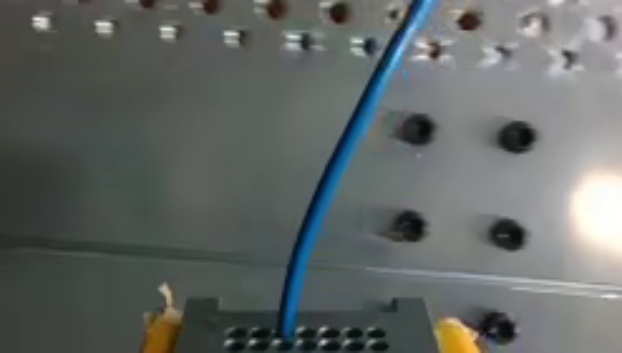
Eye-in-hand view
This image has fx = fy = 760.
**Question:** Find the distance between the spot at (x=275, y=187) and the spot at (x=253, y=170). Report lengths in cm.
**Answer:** 0.9

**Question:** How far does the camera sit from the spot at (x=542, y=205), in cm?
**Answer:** 24.0

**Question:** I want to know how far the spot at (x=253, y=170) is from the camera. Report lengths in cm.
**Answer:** 24.1

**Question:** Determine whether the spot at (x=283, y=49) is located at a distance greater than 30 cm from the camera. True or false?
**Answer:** False

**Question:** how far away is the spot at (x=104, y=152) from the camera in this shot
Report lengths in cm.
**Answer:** 24.2

